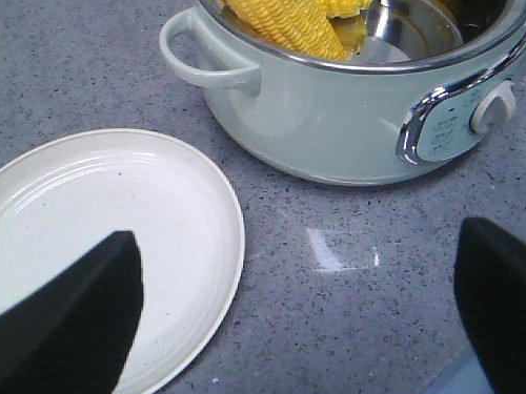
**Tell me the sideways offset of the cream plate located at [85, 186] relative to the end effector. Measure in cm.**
left: 15.2

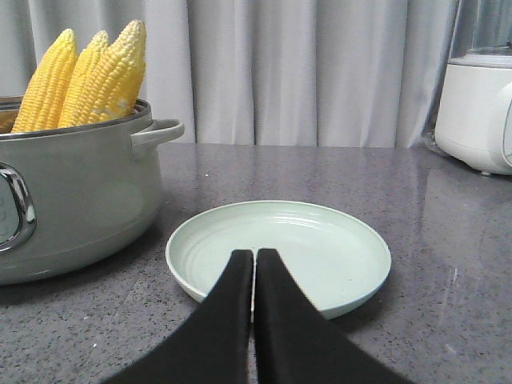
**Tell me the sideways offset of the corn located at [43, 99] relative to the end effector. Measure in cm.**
left: 23.3

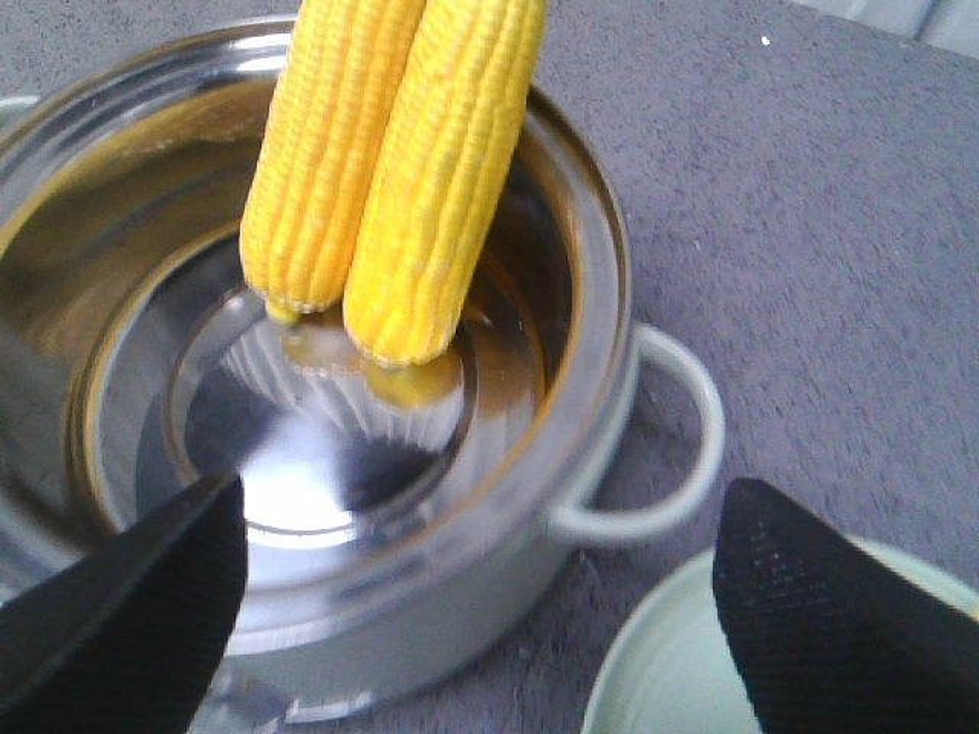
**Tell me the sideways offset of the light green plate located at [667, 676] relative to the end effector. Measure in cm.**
right: 7.1

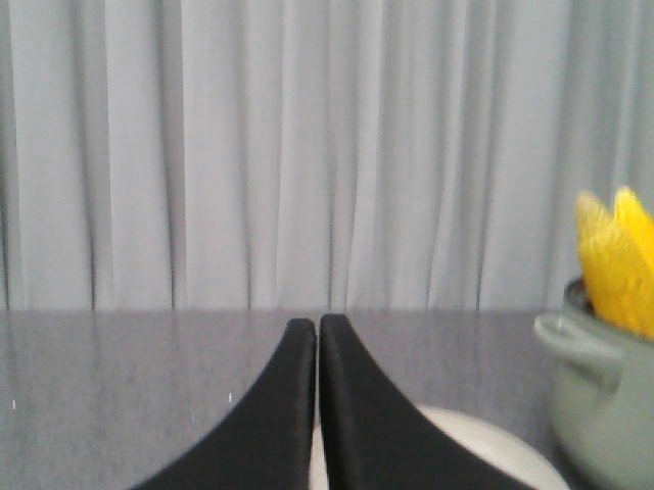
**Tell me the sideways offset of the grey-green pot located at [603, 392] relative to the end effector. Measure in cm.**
right: 20.7

